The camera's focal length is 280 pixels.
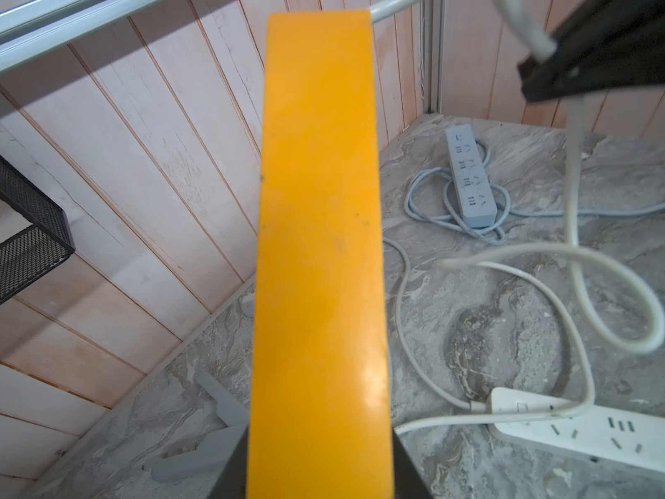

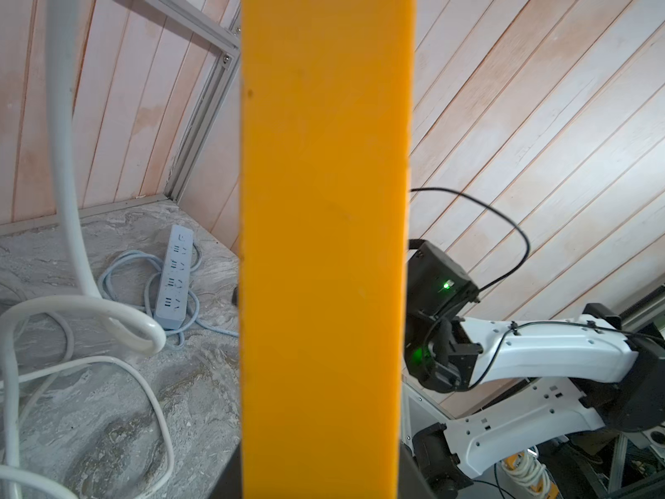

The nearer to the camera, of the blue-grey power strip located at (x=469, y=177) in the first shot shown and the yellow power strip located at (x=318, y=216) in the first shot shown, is the yellow power strip.
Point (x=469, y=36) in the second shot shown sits fifty-seven centimetres from the camera.
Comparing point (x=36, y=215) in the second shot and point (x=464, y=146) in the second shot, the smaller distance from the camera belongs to point (x=36, y=215) in the second shot.
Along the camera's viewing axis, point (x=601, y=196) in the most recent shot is sixty-one centimetres out.
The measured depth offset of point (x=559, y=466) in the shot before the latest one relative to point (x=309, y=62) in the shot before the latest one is nineteen centimetres.
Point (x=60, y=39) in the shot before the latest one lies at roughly twenty-three centimetres from the camera.
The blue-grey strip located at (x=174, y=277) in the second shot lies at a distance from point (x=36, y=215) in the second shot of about twenty-five centimetres.
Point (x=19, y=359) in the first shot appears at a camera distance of twenty-nine centimetres.
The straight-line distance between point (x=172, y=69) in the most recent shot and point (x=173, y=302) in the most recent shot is forty-one centimetres.
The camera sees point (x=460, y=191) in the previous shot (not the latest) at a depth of forty-four centimetres.
